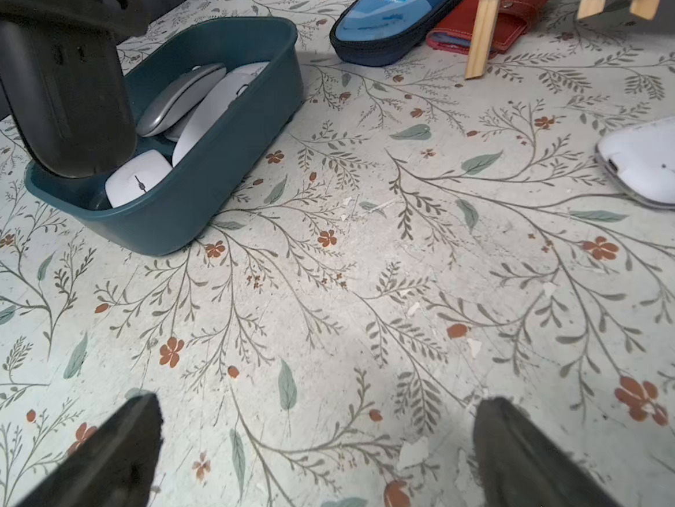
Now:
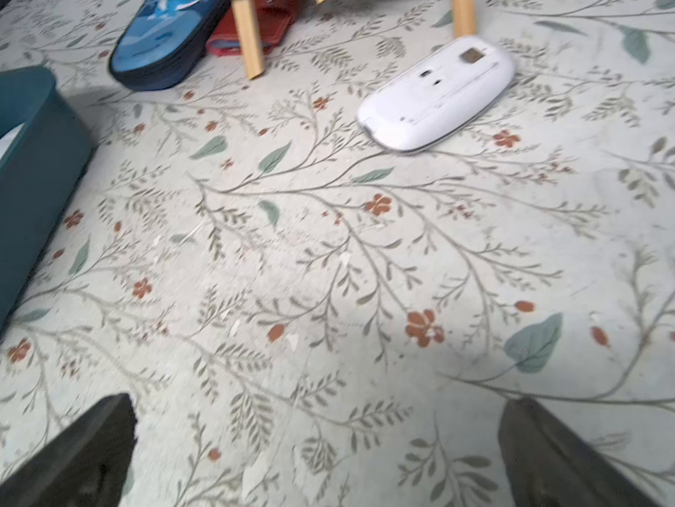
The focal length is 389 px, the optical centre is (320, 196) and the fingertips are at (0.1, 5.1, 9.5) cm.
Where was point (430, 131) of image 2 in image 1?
out of view
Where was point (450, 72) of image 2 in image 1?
out of view
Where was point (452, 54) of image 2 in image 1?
out of view
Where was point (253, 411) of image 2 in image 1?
[421, 395]
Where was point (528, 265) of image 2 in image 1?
out of view
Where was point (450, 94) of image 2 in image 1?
out of view
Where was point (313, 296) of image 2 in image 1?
[505, 313]
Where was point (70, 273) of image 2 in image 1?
[265, 201]
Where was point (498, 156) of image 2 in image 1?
out of view
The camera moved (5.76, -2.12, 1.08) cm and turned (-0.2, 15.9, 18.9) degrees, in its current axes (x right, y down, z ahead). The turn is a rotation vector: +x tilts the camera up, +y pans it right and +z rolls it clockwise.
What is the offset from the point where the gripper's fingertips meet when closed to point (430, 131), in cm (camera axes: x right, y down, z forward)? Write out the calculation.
Match in image 1: out of view, so can't triangulate
Estimated depth ≈ 24.3 cm
Right of the camera ≈ 6.9 cm
Down from the camera ≈ -3.8 cm
Offset = (right, down, depth) - fingertips = (6.9, -3.8, 24.3) - (0.1, 5.1, 9.5) = (6.8, -8.9, 14.8) cm
Would the fingertips close on that exact spot? no
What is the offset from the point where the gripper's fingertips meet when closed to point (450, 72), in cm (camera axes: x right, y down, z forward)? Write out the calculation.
Match in image 1: out of view, so can't triangulate
Estimated depth ≈ 25.9 cm
Right of the camera ≈ 8.6 cm
Down from the camera ≈ -7.7 cm
Offset = (right, down, depth) - fingertips = (8.6, -7.7, 25.9) - (0.1, 5.1, 9.5) = (8.5, -12.8, 16.4) cm
Would the fingertips close on that exact spot? no
